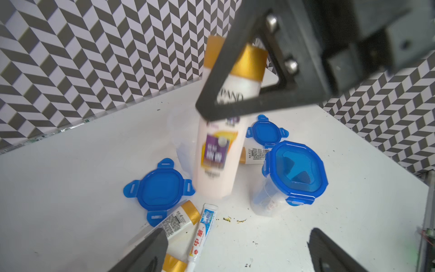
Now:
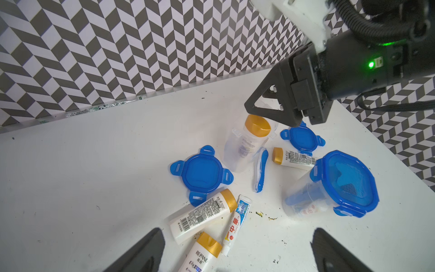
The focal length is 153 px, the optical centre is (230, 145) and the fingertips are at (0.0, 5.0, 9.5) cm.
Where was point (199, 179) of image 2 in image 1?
[158, 197]
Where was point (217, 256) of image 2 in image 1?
out of view
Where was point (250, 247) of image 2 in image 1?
[219, 256]
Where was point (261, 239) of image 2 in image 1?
[230, 245]
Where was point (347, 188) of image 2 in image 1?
[301, 176]
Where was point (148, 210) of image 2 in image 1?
[102, 242]
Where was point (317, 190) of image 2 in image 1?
[270, 184]
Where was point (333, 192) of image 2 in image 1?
[280, 184]
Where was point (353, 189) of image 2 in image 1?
[306, 176]
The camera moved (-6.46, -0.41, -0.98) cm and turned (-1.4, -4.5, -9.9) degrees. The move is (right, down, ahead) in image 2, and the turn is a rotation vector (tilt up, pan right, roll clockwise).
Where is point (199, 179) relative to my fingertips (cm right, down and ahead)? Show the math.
Same point in image 1: (158, 197)
Lens distortion: small
Without the rotation = (158, 197) rotated by (1.4, 4.5, 9.9) degrees = (165, 180)
Disparity in x = 165 - 199 = -34 px
Pixels from centre = 165 - 230 = -65 px
Depth = (focal length × move right - pixels from centre × move ahead) / disparity = (153 × (-6.46) - (-65) × (-0.98)) / (-34) = (-988.38 - 63.7) / (-34) = -1052.08 / (-34) = 30.9 cm
Right of the camera ≈ -6.3 cm
Down from the camera ≈ 6.5 cm
From the fingertips = (right, down, depth) - fingertips = (-6.3, 6.5, 30.9) - (0.0, 5.0, 9.5) = (-6.3, 1.5, 21.4) cm
Between the fingers? no
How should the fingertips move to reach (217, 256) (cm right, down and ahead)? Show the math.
Same point in image 1: out of view, so can't triangulate
Depth by eye ≈ 25.2 cm
Right of the camera ≈ -2.2 cm
Down from the camera ≈ 17.1 cm
From the fingertips = (right, down, depth) - fingertips = (-2.2, 17.1, 25.2) - (0.0, 5.0, 9.5) = (-2.2, 12.1, 15.7) cm
Between the fingers? no
